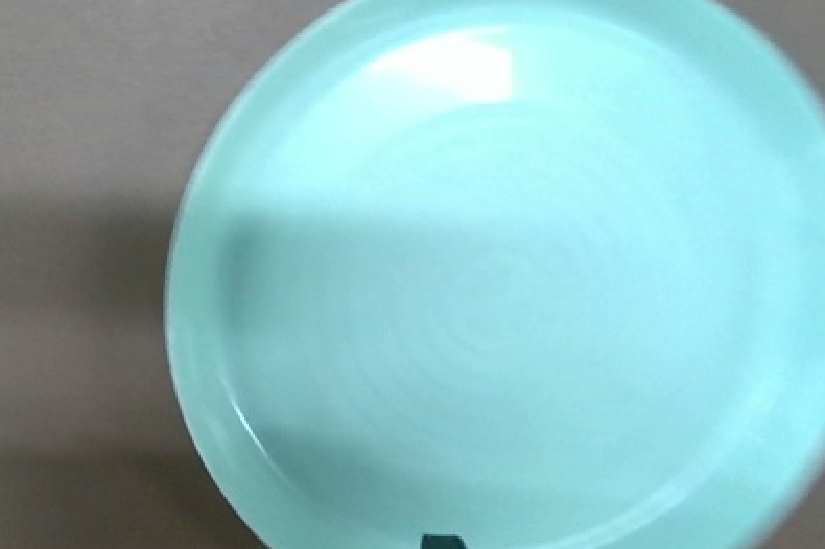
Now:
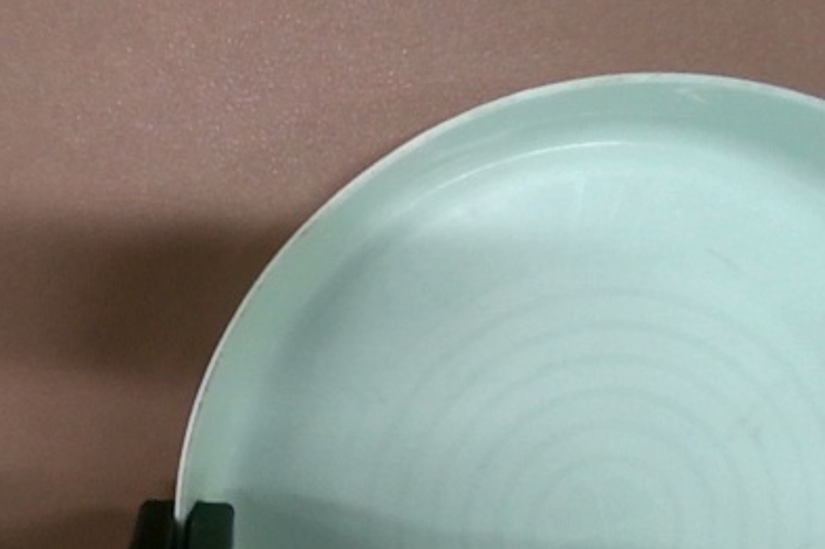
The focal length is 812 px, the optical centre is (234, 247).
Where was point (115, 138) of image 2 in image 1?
[117, 15]
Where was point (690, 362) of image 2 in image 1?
[552, 180]
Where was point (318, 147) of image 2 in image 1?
[270, 19]
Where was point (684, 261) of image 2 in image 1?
[545, 102]
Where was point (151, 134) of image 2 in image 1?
[144, 11]
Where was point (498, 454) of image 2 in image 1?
[408, 252]
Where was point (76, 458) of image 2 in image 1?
[91, 259]
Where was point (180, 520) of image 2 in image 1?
on the gripper
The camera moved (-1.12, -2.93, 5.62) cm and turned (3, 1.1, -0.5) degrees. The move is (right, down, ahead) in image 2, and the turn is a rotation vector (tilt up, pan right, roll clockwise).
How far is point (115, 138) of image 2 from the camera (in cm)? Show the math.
Same point in image 1: (117, 15)
Lens distortion: small
With the camera's turn undone = (117, 15) rotated by (-3, -1.1, 0.5) degrees = (105, 59)
Disparity in y = 59 − 138 = -79 px
Pixels from centre = 59 − 247 = -188 px
Depth = (focal length × move down − pixels from centre × move ahead) / disparity = (812 × (-2.93) − (-188) × 5.62) / (-79) = (-2379.16 − (-1056.56)) / (-79) = -1322.6 / (-79) = 16.7 cm
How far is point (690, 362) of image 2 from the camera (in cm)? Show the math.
Same point in image 1: (552, 180)
Lens distortion: small
With the camera's turn undone = (552, 180) rotated by (-3, -1.1, 0.5) degrees = (534, 226)
Disparity in x = 534 − 690 = -156 px
Pixels from centre = 534 − 234 = 300 px
Depth = (focal length × move right − pixels from centre × move ahead) / disparity = (812 × (-1.12) − 300 × 5.62) / (-156) = (-909.44 − 1686) / (-156) = -2595.44 / (-156) = 16.6 cm
